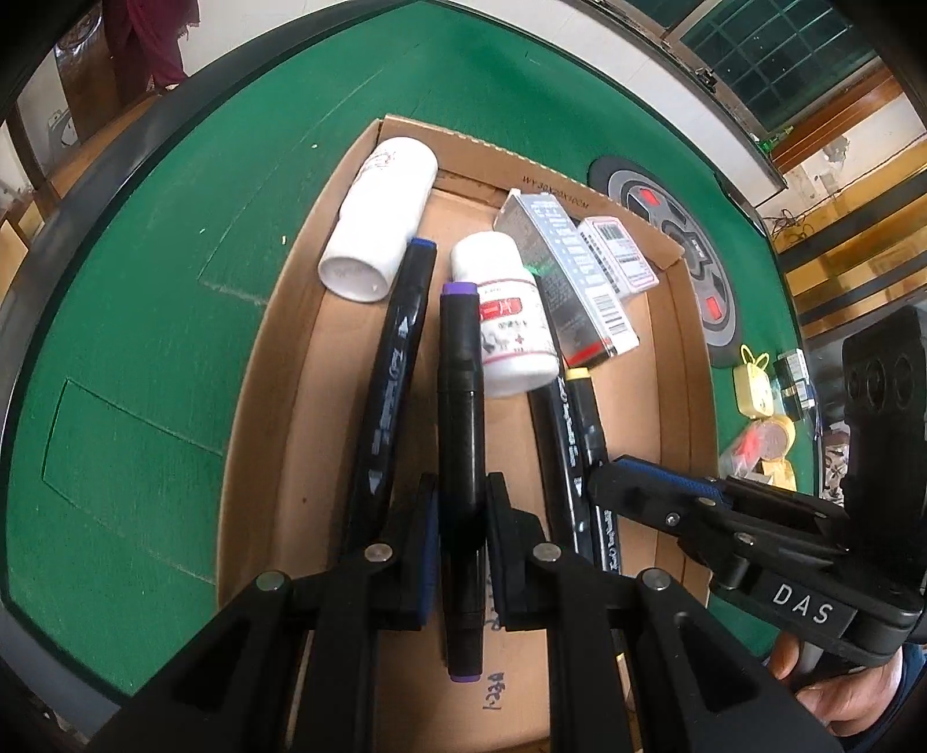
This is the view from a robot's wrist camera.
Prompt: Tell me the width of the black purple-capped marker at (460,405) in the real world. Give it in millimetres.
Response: 12mm, roughly.

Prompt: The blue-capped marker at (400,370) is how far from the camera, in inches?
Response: Around 4.3in.

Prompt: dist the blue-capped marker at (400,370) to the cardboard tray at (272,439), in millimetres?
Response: My estimate is 45mm.

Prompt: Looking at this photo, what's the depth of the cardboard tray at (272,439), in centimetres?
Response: The camera is 9.3cm from the cardboard tray at (272,439).

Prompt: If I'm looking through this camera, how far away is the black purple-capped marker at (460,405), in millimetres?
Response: 99mm, roughly.

